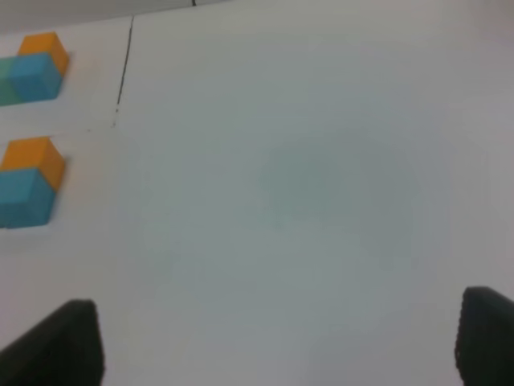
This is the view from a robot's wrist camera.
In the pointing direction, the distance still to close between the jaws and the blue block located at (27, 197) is 27.5 cm.
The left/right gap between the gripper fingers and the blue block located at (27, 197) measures 19.2 cm left.
